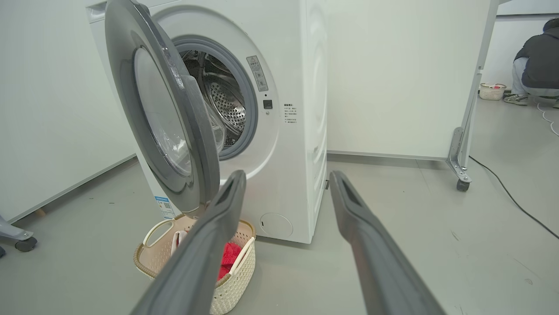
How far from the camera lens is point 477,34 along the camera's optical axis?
0.75 m

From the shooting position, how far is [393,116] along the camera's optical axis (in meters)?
0.96

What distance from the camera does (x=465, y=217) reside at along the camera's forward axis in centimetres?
71.1

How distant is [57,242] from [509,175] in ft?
6.15

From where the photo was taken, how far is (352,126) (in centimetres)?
103.7

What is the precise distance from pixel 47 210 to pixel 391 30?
1740 mm

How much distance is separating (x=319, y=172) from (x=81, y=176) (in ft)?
3.81

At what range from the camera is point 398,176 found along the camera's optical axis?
97.9 cm

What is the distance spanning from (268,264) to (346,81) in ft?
2.63

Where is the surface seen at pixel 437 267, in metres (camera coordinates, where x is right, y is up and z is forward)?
(0.428, -0.302, 0.558)

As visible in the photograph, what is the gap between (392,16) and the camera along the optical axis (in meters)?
0.81

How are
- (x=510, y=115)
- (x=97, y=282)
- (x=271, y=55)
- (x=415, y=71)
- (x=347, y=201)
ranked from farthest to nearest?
(x=510, y=115) → (x=415, y=71) → (x=97, y=282) → (x=271, y=55) → (x=347, y=201)

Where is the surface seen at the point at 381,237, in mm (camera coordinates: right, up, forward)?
(33, -27, 68)

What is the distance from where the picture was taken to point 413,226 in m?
0.70

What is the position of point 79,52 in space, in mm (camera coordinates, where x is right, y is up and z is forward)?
(-949, 485, 987)

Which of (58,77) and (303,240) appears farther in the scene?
(58,77)

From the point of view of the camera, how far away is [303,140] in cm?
50.3

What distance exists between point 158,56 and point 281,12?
0.25 meters

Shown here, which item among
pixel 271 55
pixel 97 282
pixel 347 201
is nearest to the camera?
pixel 347 201

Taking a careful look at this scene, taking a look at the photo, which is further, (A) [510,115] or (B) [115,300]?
(A) [510,115]

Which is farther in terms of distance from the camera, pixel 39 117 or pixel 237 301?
pixel 39 117

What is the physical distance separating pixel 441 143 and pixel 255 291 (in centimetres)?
96.7

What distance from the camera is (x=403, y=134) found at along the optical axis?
978mm
